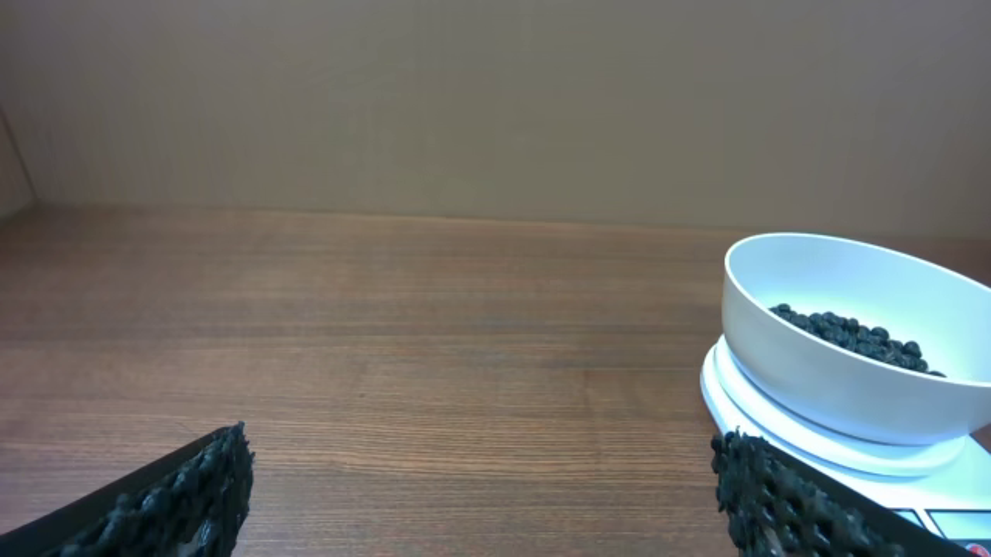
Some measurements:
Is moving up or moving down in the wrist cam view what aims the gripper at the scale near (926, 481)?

down

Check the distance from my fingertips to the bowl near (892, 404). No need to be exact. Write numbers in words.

two hundred forty-seven millimetres

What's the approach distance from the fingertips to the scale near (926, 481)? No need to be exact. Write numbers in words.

one hundred twenty-nine millimetres

